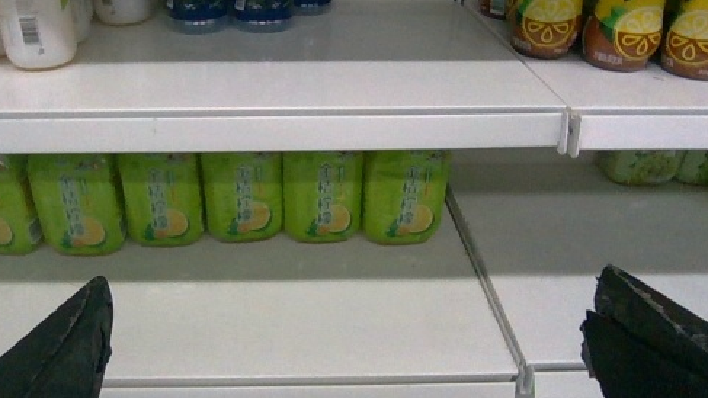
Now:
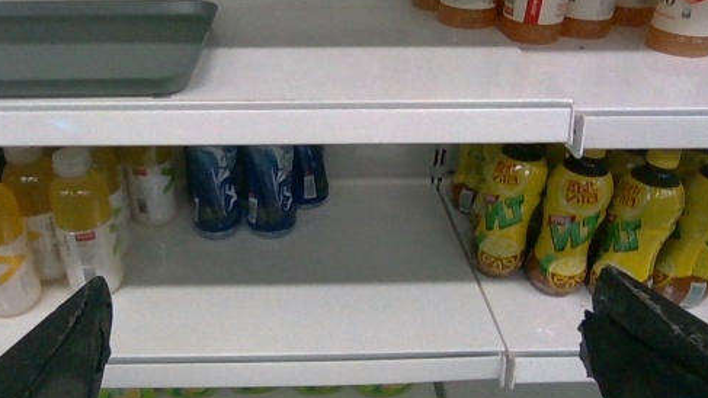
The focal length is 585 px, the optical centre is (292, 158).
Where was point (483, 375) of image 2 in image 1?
[538, 140]
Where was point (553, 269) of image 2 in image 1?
[621, 27]
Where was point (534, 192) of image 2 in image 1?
out of view
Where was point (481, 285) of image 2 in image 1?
[527, 63]
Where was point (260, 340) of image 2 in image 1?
[248, 100]
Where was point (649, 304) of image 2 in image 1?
on the gripper
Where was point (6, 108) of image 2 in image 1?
out of view
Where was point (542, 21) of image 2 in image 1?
out of view
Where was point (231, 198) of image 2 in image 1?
out of view
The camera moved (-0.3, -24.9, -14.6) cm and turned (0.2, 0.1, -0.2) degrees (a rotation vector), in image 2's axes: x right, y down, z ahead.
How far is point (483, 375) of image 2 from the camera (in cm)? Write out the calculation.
Match in image 1: (538, 140)
Lens distortion: small
Without the rotation = (538, 140) rotated by (-0.2, -0.1, 0.2) degrees = (537, 143)
Disparity in y = 143 − 375 = -232 px
Pixels from centre = 143 − 158 = -15 px
Depth = (focal length × move down − pixels from centre × move ahead) / disparity = (585 × (-24.9) − (-15) × (-14.6)) / (-232) = (-14566.5 − 219) / (-232) = -14785.5 / (-232) = 63.7 cm
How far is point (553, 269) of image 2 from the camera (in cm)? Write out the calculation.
Match in image 1: (621, 27)
Lens distortion: small
Without the rotation = (621, 27) rotated by (-0.2, -0.1, 0.2) degrees = (620, 30)
Disparity in y = 30 − 269 = -239 px
Pixels from centre = 30 − 158 = -128 px
Depth = (focal length × move down − pixels from centre × move ahead) / disparity = (585 × (-24.9) − (-128) × (-14.6)) / (-239) = (-14566.5 − 1868.8) / (-239) = -16435.3 / (-239) = 68.8 cm
